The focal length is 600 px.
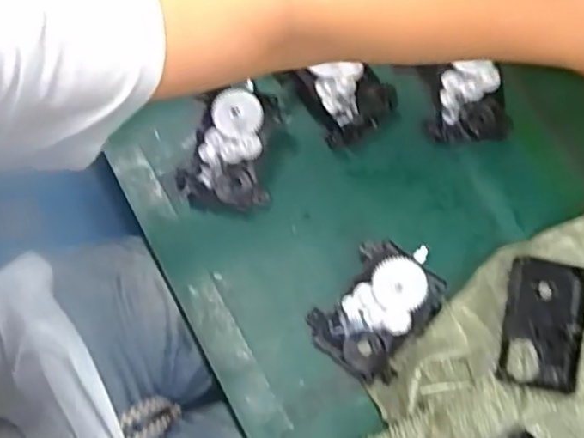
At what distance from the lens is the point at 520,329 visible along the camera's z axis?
494 mm

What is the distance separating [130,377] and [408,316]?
285 millimetres

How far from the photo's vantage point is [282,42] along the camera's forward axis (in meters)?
0.35

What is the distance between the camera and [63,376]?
1.785ft

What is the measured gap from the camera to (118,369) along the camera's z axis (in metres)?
0.58

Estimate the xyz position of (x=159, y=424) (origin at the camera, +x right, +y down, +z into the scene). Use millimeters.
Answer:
(-128, 199, 579)

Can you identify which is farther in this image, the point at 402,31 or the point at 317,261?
the point at 317,261

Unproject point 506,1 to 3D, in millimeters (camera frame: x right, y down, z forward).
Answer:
(135, -137, 384)

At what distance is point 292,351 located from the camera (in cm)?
49.5

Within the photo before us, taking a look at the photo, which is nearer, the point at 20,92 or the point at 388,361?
the point at 20,92

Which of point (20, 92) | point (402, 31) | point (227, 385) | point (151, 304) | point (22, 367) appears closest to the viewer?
point (20, 92)

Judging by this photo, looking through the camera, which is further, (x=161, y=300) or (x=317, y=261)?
(x=161, y=300)

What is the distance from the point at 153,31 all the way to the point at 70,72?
51mm

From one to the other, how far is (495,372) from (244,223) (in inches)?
9.50

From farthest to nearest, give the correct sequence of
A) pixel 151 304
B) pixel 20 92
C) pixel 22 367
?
pixel 151 304, pixel 22 367, pixel 20 92

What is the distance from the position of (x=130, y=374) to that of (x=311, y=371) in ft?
0.65

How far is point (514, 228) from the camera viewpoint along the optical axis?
525mm

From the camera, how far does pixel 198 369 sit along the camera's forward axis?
0.63 meters

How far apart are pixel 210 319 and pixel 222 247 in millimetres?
65

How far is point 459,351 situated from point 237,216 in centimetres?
22.1

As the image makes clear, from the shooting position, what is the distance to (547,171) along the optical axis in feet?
1.81

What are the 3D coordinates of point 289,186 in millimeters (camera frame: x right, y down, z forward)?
(-2, -29, 542)

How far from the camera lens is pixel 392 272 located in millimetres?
465
